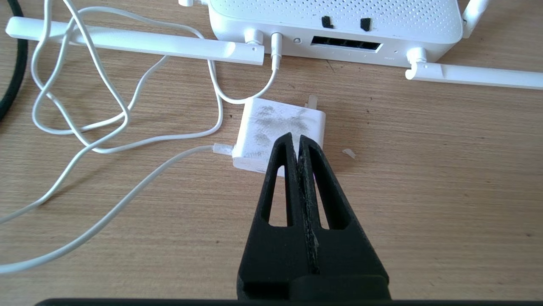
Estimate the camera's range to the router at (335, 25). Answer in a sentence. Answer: The router at (335, 25) appears at a camera distance of 20.6 cm.
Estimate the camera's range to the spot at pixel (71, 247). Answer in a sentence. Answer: The spot at pixel (71, 247) appears at a camera distance of 17.1 cm.
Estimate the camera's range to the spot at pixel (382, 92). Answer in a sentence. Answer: The spot at pixel (382, 92) appears at a camera distance of 23.9 cm.
